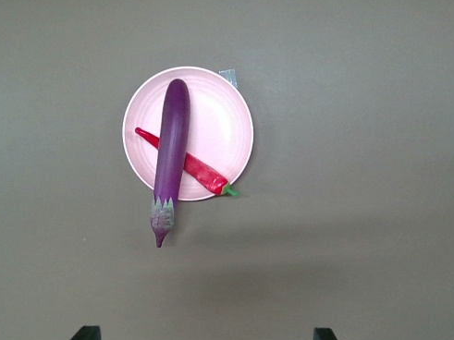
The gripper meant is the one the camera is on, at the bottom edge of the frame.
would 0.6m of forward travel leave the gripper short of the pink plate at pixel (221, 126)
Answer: No.
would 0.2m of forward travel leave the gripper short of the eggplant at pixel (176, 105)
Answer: Yes.
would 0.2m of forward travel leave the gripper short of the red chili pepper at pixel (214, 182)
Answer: Yes.
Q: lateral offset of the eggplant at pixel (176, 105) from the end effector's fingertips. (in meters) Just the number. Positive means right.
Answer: -0.068
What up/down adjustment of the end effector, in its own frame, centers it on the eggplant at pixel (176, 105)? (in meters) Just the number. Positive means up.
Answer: 0.165
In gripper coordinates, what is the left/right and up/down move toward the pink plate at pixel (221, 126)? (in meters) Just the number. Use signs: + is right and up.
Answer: -0.005, 0.141
